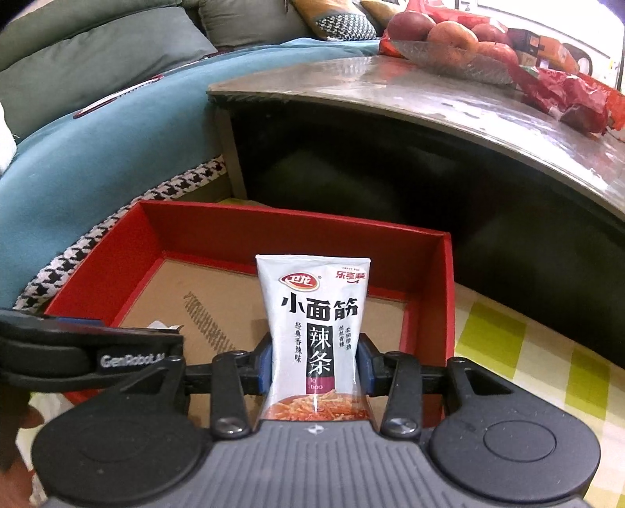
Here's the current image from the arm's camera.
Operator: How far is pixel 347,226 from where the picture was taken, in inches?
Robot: approximately 7.9 in
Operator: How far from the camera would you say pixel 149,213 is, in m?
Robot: approximately 0.252 m
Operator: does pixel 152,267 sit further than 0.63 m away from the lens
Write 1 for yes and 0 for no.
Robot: 0
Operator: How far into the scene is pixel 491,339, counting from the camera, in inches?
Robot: approximately 7.7 in
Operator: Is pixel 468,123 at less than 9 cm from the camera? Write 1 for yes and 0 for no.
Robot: 0
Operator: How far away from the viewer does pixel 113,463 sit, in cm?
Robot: approximately 3.6 cm
